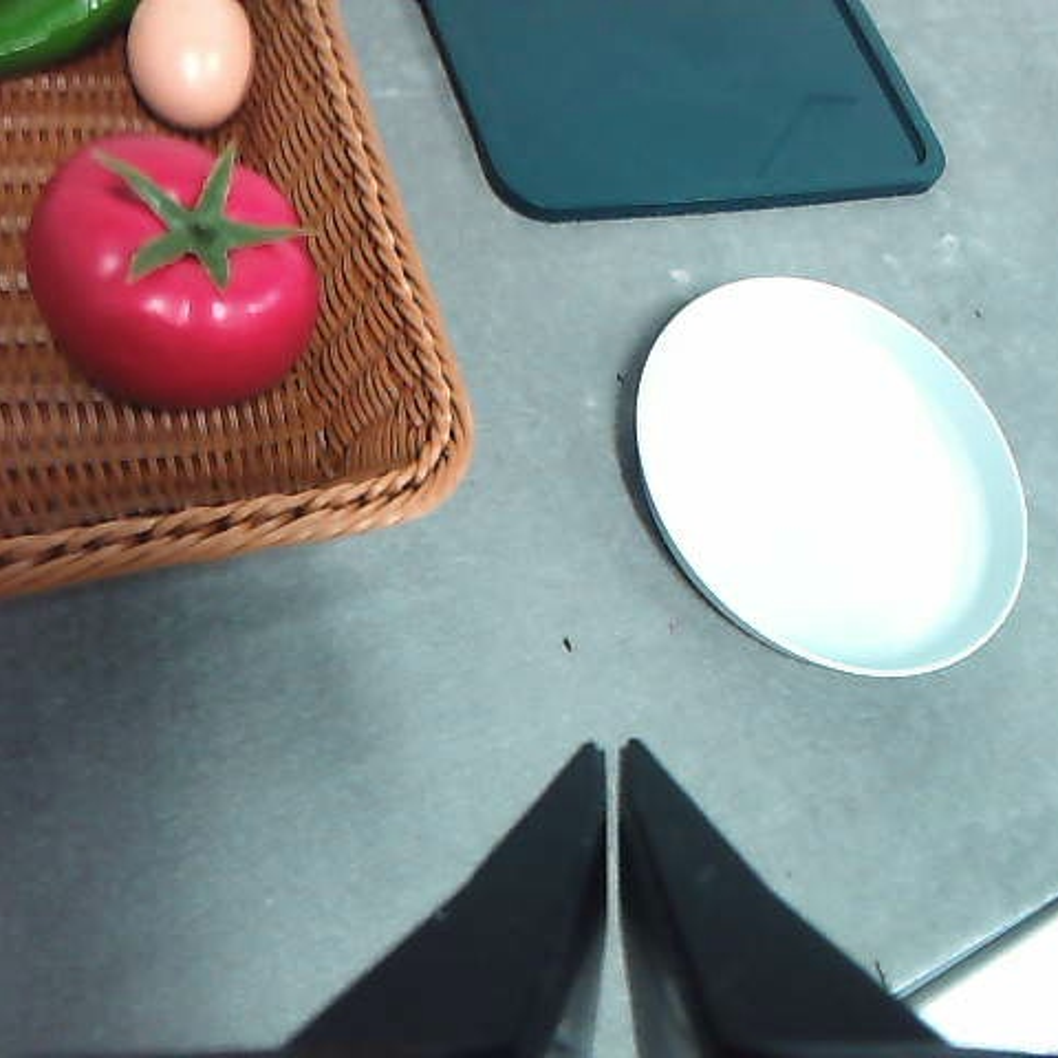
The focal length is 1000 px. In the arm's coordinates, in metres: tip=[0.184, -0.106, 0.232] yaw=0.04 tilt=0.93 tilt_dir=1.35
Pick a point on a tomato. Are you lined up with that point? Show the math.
Tomato: pixel (170, 270)
Going straight down, the gripper lands at: (389, 976)
Error right in the picture ≈ -0.092 m
Error up in the picture ≈ 0.171 m
Picture right, in the arm's axes = (cos(yaw), sin(yaw)) = (cos(0.04), sin(0.04)) = (0.999, 0.040)
Picture up, in the arm's axes = (-sin(yaw), cos(yaw)) = (-0.040, 0.999)
Move = error right × picture right + error up × picture up = -0.092 × (0.999, 0.040) + 0.171 × (-0.040, 0.999) = (-0.099, 0.167) m
Goal = tip + move = (0.184, -0.106) + (-0.099, 0.167) = (0.085, 0.061) m
Distance to move = √((-0.099)² + 0.167²) = 0.194 m
Lined up (within 0.02 m)? 0.194 ≥ 0.02, so no
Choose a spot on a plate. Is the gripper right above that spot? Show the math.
Plate: pixel (827, 470)
Going straight down, the gripper lands at: (389, 976)
Error right in the picture ≈ 0.166 m
Error up in the picture ≈ 0.208 m
Picture right, in the arm's axes = (cos(yaw), sin(yaw)) = (cos(0.04), sin(0.04)) = (0.999, 0.040)
Picture up, in the arm's axes = (-sin(yaw), cos(yaw)) = (-0.040, 0.999)
Move = error right × picture right + error up × picture up = 0.166 × (0.999, 0.040) + 0.208 × (-0.040, 0.999) = (0.158, 0.214) m
Goal = tip + move = (0.184, -0.106) + (0.158, 0.214) = (0.342, 0.108) m
Distance to move = √(0.158² + 0.214²) = 0.266 m
Lined up (within 0.02 m)? 0.266 ≥ 0.02, so no
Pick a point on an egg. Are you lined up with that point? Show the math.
Egg: pixel (190, 58)
Going straight down, the gripper lands at: (389, 976)
Error right in the picture ≈ -0.110 m
Error up in the picture ≈ 0.287 m
Picture right, in the arm's axes = (cos(yaw), sin(yaw)) = (cos(0.04), sin(0.04)) = (0.999, 0.040)
Picture up, in the arm's axes = (-sin(yaw), cos(yaw)) = (-0.040, 0.999)
Move = error right × picture right + error up × picture up = -0.110 × (0.999, 0.040) + 0.287 × (-0.040, 0.999) = (-0.121, 0.282) m
Goal = tip + move = (0.184, -0.106) + (-0.121, 0.282) = (0.063, 0.176) m
Distance to move = √((-0.121)² + 0.282²) = 0.307 m
Lined up (within 0.02 m)? 0.307 ≥ 0.02, so no
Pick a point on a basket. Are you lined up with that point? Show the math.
Basket: pixel (386, 419)
Going straight down, the gripper lands at: (389, 976)
Error right in the picture ≈ -0.026 m
Error up in the picture ≈ 0.160 m
Picture right, in the arm's axes = (cos(yaw), sin(yaw)) = (cos(0.04), sin(0.04)) = (0.999, 0.040)
Picture up, in the arm's axes = (-sin(yaw), cos(yaw)) = (-0.040, 0.999)
Move = error right × picture right + error up × picture up = -0.026 × (0.999, 0.040) + 0.160 × (-0.040, 0.999) = (-0.032, 0.159) m
Goal = tip + move = (0.184, -0.106) + (-0.032, 0.159) = (0.152, 0.053) m
Distance to move = √((-0.032)² + 0.159²) = 0.162 m
Lined up (within 0.02 m)? 0.162 ≥ 0.02, so no
